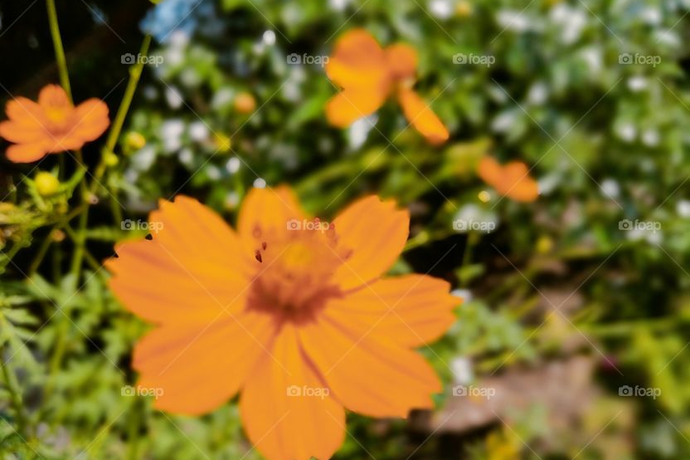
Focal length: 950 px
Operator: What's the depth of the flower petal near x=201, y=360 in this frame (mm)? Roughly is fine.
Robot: 167
